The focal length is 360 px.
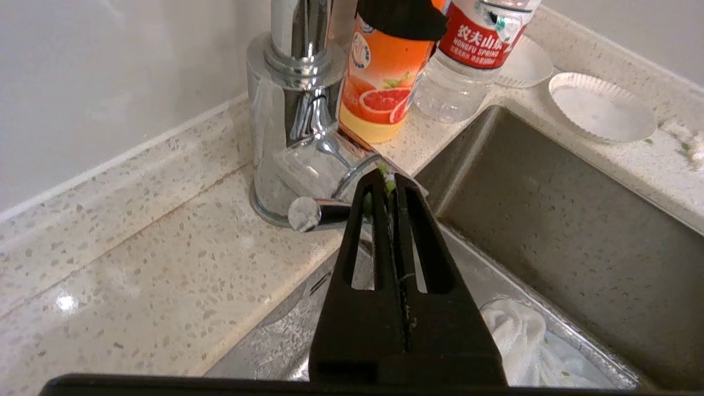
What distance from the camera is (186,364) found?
0.611 feet

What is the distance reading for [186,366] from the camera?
18.6 centimetres

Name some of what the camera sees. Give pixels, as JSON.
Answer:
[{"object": "sink", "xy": [550, 220]}, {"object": "faucet", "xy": [292, 110]}]
